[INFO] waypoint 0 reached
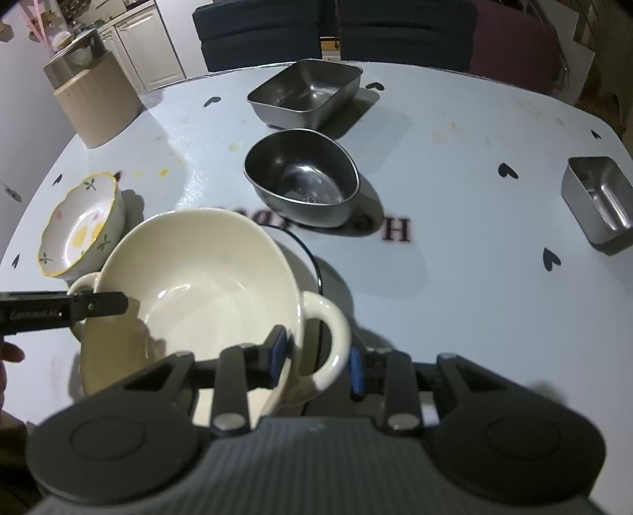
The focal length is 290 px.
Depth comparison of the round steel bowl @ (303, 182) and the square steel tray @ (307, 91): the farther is the square steel tray.
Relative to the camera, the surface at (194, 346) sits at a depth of 18.9 centimeters.
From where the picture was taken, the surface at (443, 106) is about 34.7 centimeters away.
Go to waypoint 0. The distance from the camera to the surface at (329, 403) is 19.4 centimeters.
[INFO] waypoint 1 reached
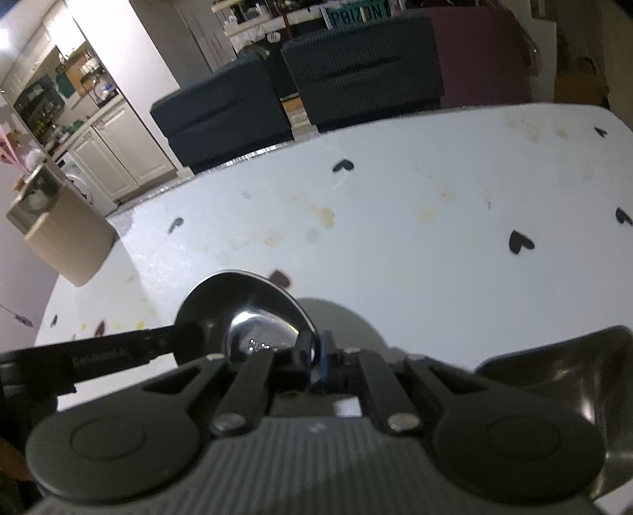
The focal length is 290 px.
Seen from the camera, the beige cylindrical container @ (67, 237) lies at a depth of 34.1 centimeters.
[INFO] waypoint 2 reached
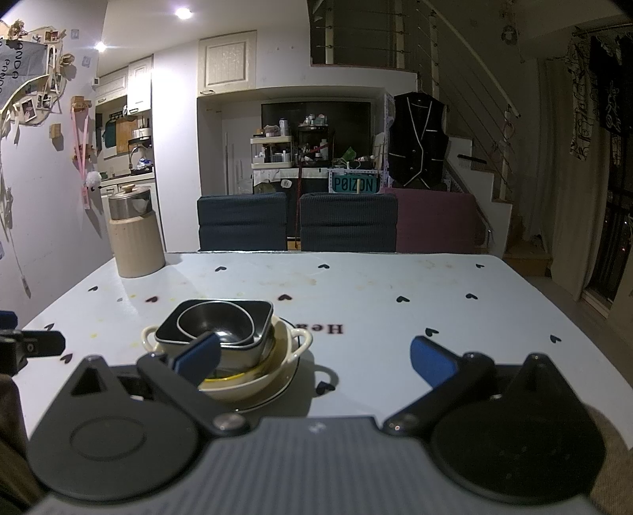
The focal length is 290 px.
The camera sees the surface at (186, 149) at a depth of 205.7 centimeters.
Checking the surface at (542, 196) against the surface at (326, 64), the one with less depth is the surface at (326, 64).
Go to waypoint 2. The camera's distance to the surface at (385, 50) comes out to 159.4 centimeters.
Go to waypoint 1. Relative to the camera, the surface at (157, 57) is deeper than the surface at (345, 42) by 77.4 centimeters.
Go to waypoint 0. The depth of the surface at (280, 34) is 61.2 centimeters.
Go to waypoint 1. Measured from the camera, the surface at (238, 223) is 41.3 centimeters away.
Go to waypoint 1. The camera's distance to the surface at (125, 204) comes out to 235.8 centimeters.
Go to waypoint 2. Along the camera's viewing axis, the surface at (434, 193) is 185.5 centimeters out.
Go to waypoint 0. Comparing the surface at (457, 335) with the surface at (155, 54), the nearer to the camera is the surface at (457, 335).
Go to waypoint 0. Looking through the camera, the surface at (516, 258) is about 24.1 centimeters away.
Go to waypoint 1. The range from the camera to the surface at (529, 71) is 123.0 centimeters.
